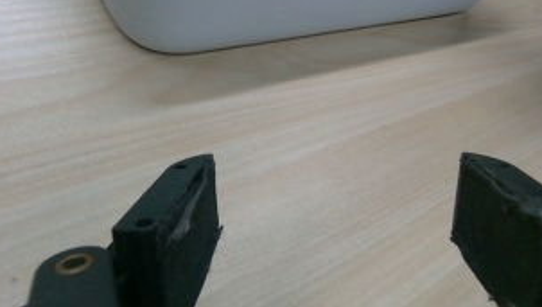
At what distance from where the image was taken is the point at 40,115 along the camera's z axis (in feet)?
0.556

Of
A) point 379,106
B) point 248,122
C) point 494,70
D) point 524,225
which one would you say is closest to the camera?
point 524,225

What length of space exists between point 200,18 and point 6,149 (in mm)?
97

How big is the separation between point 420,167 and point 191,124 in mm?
128

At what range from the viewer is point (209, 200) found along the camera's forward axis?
9.0 cm

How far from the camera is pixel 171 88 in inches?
7.78

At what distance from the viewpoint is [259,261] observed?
157 mm

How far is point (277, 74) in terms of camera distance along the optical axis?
227mm

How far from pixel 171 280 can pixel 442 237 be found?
0.520 ft

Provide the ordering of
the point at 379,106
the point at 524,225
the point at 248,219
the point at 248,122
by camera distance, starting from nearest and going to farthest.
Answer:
the point at 524,225 < the point at 248,219 < the point at 248,122 < the point at 379,106

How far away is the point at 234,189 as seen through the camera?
0.174m

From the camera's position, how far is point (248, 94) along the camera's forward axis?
0.211m

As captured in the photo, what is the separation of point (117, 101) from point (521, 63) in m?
0.330

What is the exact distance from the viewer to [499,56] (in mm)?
323

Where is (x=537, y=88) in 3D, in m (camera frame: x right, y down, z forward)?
(0.225, -0.055, 0.308)

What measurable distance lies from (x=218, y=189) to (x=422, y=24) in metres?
0.244

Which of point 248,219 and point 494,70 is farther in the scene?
point 494,70

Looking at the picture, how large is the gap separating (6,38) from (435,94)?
0.248 m

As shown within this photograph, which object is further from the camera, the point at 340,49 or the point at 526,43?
the point at 526,43

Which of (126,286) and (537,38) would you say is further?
(537,38)

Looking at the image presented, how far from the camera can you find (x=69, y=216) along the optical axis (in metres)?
0.149

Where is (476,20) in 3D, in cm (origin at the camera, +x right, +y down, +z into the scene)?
(19.5, -12.6, 35.0)

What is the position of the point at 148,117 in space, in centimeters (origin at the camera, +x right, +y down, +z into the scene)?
(-5.6, -1.7, 18.4)
